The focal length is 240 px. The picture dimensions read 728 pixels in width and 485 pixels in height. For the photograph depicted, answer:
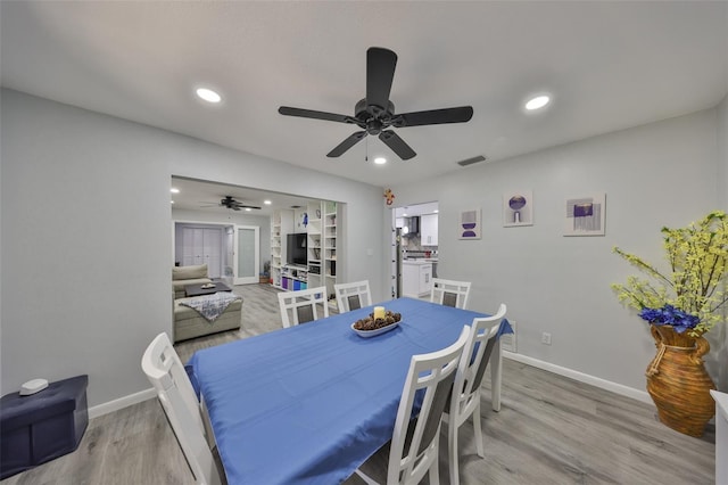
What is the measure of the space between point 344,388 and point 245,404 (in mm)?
419

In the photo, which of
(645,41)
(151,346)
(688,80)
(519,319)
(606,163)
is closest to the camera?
(151,346)

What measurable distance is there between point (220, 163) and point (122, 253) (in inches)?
49.4

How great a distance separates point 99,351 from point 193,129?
84.0 inches

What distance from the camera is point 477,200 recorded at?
3338 mm

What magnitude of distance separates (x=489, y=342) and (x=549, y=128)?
7.03 ft

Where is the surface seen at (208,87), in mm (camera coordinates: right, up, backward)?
(-1109, 1109, -1688)

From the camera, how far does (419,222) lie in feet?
24.1

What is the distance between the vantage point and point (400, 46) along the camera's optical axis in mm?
1343

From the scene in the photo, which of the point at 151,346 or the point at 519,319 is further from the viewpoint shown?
the point at 519,319

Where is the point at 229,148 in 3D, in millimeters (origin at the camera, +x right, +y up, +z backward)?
(-1567, 1091, -2748)

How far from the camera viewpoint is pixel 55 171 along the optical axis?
1851 millimetres

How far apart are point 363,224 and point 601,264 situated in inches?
124

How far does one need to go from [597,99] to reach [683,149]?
1.02m

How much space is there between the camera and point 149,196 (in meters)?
2.22

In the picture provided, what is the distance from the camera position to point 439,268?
3719 mm

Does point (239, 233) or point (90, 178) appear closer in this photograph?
point (90, 178)

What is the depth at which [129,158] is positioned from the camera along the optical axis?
2.13 metres

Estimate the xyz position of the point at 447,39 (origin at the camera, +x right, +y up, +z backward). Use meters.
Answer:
(0.46, 1.11, -1.29)

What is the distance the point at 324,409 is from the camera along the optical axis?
964 mm

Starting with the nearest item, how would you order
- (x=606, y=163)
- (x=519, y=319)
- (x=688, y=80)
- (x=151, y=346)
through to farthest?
(x=151, y=346) → (x=688, y=80) → (x=606, y=163) → (x=519, y=319)

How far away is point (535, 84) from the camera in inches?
65.2

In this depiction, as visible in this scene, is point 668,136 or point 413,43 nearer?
point 413,43
